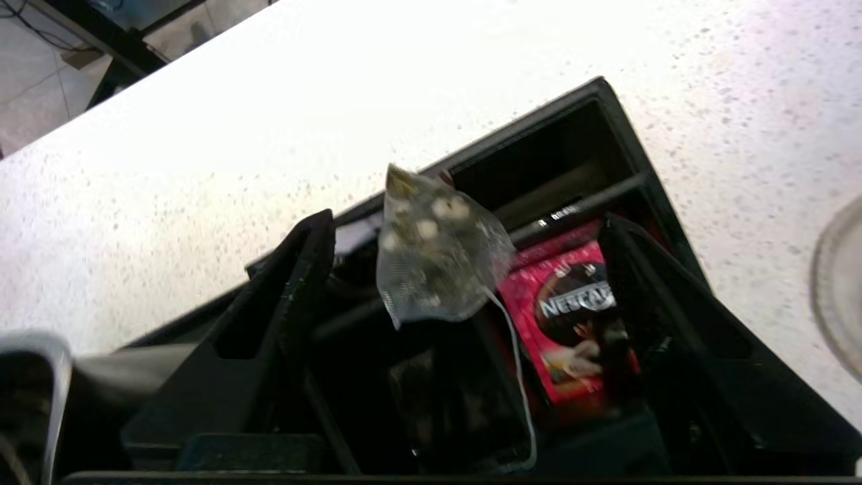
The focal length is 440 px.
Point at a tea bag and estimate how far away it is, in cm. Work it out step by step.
Pixel: (434, 252)
Edges: (437, 319), (454, 188)
Size in the image = √((454 - 437)² + (319 - 188)²) = 132 px
True size ≈ 4.6 cm
Depth = focal length × true size / size in the image = 440 × 4.6 / 132 = 15.3 cm
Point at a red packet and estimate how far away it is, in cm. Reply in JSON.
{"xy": [572, 316], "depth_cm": 19.0}
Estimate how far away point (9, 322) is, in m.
0.330
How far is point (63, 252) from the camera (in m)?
0.327
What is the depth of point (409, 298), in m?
0.146
